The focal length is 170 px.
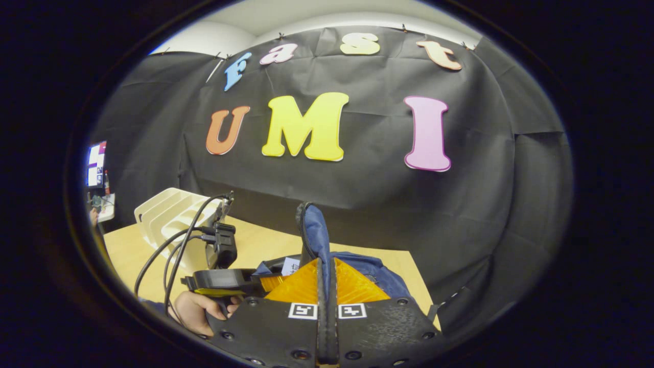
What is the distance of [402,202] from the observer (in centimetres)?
52.1

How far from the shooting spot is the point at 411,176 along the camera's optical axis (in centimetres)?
48.6

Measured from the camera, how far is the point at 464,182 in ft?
1.393

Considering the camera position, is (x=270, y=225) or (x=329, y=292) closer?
(x=329, y=292)

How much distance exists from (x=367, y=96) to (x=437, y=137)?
29.4 cm

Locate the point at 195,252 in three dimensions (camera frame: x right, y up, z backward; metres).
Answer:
(-0.332, -0.155, -0.313)

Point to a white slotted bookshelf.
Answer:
(163, 214)

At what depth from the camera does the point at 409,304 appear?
61mm

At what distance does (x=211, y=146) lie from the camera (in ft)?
2.379

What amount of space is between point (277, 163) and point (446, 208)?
0.661 metres

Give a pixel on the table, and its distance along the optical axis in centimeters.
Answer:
(255,242), 58.5 centimeters

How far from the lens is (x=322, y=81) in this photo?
523mm

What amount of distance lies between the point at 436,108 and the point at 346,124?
0.340 meters

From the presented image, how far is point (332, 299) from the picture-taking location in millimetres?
80

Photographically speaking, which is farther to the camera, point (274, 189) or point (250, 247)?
point (274, 189)

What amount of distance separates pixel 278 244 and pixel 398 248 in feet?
1.507

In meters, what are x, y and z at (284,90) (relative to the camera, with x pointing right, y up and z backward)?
(-0.174, 0.543, -0.571)

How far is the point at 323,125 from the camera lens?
55.4cm

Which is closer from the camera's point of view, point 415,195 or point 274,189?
point 415,195
